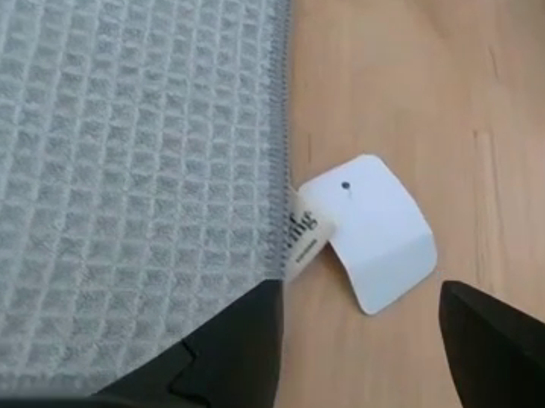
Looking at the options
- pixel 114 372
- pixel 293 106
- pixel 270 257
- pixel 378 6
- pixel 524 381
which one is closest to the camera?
pixel 524 381

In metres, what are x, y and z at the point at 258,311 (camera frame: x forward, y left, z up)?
(0.087, 0.002, -0.019)

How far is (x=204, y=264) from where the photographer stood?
135 millimetres

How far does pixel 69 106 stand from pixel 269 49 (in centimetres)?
6.5

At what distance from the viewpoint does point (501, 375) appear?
7.4 cm

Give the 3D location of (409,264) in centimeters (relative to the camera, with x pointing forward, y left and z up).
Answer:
(15.5, -4.4, -2.0)

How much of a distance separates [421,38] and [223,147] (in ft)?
0.321

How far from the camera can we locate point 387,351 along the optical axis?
14.5 centimetres

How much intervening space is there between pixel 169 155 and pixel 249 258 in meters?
0.037

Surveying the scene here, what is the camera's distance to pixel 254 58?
16.2 centimetres

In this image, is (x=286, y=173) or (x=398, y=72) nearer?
(x=286, y=173)

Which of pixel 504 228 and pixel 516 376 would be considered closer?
pixel 516 376

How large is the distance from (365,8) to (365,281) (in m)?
0.105

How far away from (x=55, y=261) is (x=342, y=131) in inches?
3.71

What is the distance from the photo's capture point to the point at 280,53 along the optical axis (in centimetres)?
16.5

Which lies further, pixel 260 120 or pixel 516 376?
pixel 260 120

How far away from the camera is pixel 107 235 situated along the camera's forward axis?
0.129 m

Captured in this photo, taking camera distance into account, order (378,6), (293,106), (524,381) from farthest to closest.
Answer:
1. (378,6)
2. (293,106)
3. (524,381)

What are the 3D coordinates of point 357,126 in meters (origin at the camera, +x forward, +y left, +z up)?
(0.167, -0.029, 0.026)

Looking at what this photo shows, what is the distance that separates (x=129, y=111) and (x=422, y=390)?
0.390 ft

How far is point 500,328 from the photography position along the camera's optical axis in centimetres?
7.5

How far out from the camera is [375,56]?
18.0 cm

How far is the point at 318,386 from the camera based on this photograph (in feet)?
0.441
